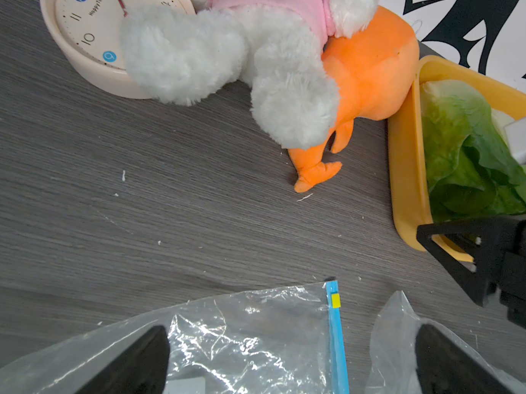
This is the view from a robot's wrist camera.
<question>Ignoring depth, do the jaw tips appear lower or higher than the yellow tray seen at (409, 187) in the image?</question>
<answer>lower</answer>
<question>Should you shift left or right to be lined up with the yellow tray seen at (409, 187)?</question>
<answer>right</answer>
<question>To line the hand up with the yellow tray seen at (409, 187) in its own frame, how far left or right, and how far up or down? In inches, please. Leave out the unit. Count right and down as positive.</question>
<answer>5.7, 1.6</answer>
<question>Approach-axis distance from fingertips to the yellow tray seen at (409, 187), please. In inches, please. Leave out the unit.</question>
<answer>8.3</answer>
